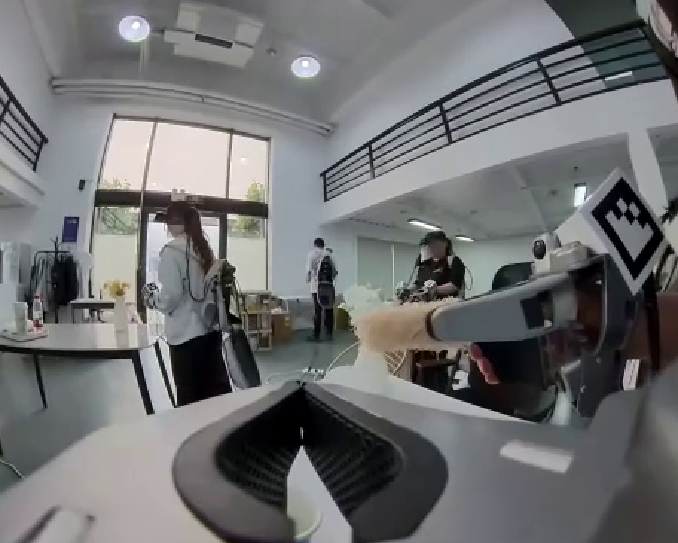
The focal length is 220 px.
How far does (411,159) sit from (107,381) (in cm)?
498.8

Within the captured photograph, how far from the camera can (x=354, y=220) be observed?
5.836 metres

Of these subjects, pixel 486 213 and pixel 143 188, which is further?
pixel 486 213

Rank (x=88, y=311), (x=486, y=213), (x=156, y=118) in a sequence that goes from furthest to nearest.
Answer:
(x=486, y=213)
(x=156, y=118)
(x=88, y=311)

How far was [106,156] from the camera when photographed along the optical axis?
2533 mm

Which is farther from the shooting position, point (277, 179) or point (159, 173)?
point (277, 179)

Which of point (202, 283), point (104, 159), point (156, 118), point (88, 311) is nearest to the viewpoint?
point (202, 283)

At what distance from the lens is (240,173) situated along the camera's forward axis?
14.172 ft

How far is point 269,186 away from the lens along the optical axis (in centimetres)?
454.6

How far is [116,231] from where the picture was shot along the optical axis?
2804 millimetres

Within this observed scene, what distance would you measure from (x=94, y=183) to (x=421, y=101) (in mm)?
5801

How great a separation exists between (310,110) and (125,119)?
161.97 inches

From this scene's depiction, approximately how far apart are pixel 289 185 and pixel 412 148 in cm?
268.8

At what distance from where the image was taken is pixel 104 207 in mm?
2633

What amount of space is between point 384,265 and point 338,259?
5.384 feet

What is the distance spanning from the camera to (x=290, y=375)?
2419mm

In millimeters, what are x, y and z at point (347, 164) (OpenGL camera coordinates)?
(229, 2337, -4683)

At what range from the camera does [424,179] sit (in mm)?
3153

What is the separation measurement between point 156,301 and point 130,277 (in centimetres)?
332.6

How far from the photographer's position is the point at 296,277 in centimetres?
479.3

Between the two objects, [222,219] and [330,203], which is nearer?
[222,219]

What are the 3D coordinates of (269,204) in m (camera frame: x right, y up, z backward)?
(-1.462, 1.464, -4.569)

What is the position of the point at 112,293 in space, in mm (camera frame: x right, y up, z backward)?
(-1407, -142, -972)
